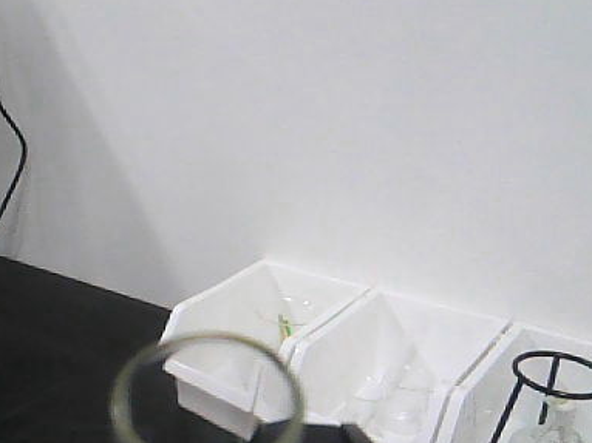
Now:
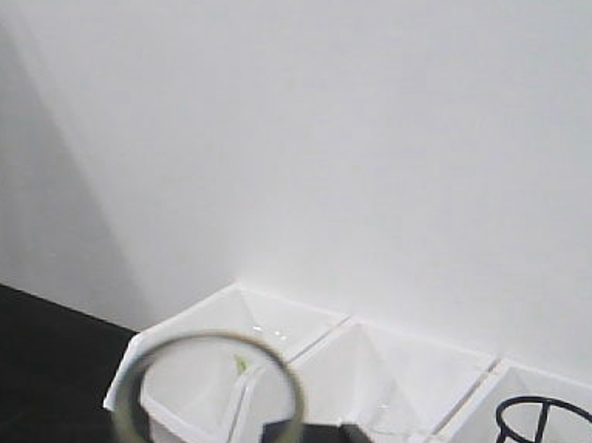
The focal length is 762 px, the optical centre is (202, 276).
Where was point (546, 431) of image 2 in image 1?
[557, 379]
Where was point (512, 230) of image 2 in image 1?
[524, 203]
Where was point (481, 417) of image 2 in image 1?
[496, 373]
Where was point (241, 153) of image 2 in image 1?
[271, 137]
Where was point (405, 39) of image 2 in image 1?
[426, 30]
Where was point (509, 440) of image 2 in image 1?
[525, 387]
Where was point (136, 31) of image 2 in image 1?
[171, 25]
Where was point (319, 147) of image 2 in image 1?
[344, 130]
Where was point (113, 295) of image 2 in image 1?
[145, 274]
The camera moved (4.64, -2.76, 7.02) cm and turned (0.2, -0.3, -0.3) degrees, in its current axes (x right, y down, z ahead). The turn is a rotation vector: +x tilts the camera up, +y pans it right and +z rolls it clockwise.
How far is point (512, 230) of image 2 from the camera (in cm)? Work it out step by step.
Same point in image 1: (524, 203)
Lens distortion: small
Corrected for the turn = (524, 203) rotated by (-0.2, 0.3, 0.3) degrees = (529, 207)
Shift in y = 207 - 230 = -23 px
Pixels from centre = 207 - 276 = -69 px
Depth = (focal length * move down - pixels from centre * move ahead) / shift = (762 * (-2.76) - (-69) * 7.02) / (-23) = (-2103.12 - (-484.38)) / (-23) = -1618.74 / (-23) = 70.4 cm
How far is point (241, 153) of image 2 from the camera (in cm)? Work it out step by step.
Same point in image 1: (271, 137)
Lens distortion: small
Corrected for the turn = (271, 137) rotated by (-0.2, 0.3, 0.3) degrees = (276, 140)
Shift in x = 276 - 241 = 35 px
Pixels from centre = 276 - 202 = 74 px
Depth = (focal length * move right - pixels from centre * move ahead) / shift = (762 * 4.64 - 74 * 7.02) / 35 = (3535.68 - 519.48) / 35 = 3016.2 / 35 = 86.2 cm
